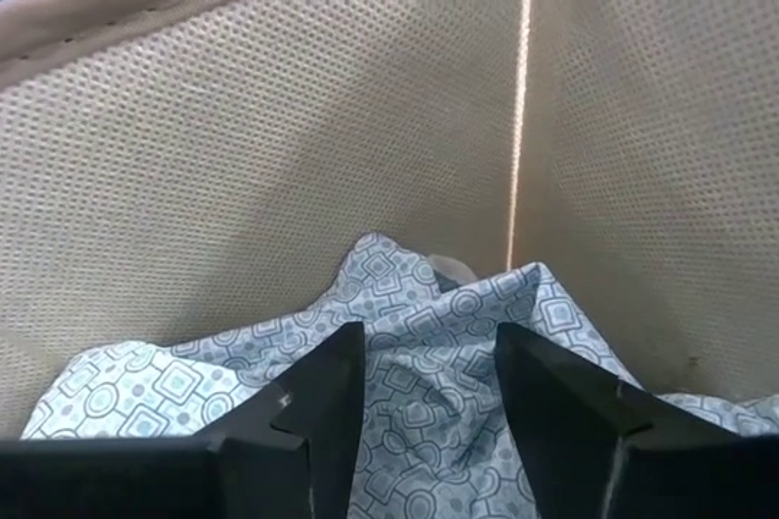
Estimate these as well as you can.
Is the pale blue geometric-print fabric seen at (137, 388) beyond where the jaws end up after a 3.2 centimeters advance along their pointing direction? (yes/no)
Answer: No
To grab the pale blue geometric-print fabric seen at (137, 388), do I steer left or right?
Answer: left
